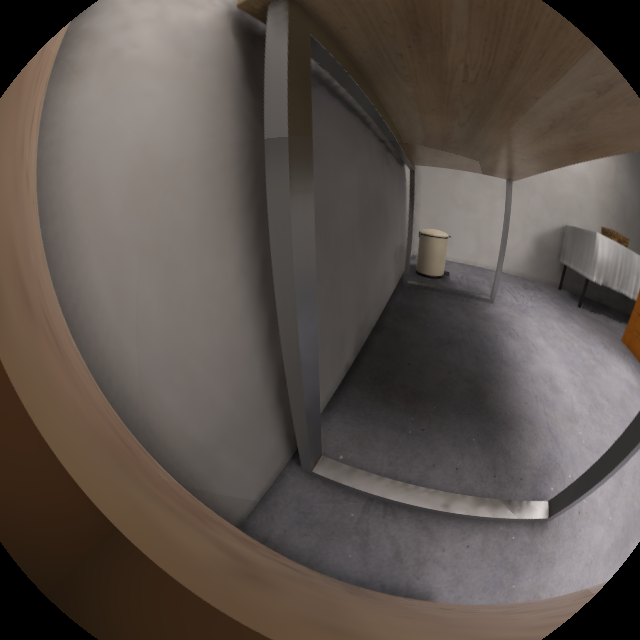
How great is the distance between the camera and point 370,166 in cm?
63.4

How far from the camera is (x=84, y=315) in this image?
0.376 feet

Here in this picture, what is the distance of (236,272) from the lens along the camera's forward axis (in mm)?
265

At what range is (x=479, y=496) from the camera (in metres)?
0.355

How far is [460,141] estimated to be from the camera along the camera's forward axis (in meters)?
0.590

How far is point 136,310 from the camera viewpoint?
0.159 meters

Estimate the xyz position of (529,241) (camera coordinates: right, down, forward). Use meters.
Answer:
(2.305, -0.864, 1.748)

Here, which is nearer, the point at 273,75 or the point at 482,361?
the point at 273,75

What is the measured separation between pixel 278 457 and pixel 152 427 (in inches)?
13.62

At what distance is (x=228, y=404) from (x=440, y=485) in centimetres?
51.3

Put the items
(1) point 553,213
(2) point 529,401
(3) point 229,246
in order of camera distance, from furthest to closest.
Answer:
(1) point 553,213 > (2) point 529,401 > (3) point 229,246

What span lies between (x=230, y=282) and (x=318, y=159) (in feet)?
0.958

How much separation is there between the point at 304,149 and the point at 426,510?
26.00 inches

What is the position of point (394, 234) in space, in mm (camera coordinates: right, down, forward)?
(411, -472, 1193)

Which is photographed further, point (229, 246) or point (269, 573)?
point (229, 246)

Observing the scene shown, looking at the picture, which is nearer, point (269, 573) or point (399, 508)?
point (269, 573)

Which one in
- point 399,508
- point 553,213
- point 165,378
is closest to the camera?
point 165,378

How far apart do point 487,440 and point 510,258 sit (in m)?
2.428

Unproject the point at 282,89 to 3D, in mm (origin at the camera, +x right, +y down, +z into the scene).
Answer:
(-37, -229, 151)

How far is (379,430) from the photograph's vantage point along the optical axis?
58.5 cm

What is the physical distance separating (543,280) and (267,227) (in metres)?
3.078

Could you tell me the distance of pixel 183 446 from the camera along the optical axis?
0.728 feet

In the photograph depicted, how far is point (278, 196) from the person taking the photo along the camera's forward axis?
0.211m
